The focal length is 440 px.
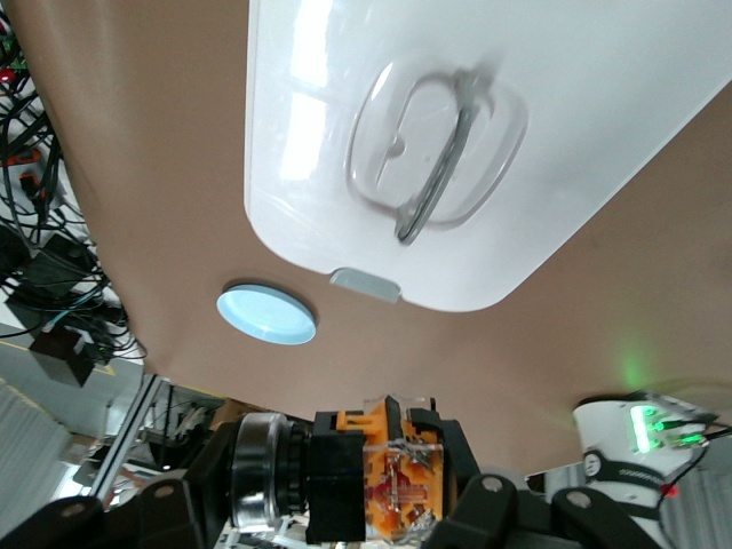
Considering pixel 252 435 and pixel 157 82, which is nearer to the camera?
pixel 252 435

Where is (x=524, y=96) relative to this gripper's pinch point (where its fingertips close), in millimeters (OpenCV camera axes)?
(95, -157, 74)

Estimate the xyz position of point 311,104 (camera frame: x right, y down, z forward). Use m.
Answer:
(-0.035, -0.105, 0.269)

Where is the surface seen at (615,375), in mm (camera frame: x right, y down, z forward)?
(420, 169, 746)

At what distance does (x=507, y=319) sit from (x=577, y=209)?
406 mm

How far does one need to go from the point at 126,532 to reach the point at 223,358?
103.6cm

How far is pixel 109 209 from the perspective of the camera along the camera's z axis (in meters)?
0.67

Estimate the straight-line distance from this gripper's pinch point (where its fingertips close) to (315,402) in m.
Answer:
1.08

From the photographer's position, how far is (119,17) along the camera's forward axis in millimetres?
410

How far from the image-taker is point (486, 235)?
0.33 m

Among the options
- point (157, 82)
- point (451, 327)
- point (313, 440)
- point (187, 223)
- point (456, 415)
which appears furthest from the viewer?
point (456, 415)

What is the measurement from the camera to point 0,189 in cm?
62.2

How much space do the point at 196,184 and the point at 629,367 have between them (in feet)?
2.36

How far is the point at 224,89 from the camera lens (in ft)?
1.48

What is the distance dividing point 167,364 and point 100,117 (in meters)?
0.85

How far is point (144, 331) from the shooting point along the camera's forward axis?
1045 mm

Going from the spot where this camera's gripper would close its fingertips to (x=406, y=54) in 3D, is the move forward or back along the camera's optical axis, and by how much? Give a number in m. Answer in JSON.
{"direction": "forward", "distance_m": 0.068}

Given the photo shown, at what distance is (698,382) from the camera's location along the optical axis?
707 mm

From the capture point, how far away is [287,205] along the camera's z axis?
345 millimetres

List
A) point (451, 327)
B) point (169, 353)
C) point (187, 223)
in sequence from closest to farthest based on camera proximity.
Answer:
point (187, 223) < point (451, 327) < point (169, 353)

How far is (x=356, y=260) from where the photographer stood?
0.38 m

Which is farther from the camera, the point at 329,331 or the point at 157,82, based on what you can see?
the point at 329,331

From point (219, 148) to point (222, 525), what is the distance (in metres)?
0.47

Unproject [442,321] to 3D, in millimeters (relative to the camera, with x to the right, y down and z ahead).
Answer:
(120, 75, 724)

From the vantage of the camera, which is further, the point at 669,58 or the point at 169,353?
the point at 169,353

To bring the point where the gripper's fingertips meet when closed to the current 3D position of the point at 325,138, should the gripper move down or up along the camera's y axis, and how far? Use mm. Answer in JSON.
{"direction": "up", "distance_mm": 149}

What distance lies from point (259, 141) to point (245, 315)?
1.962 ft
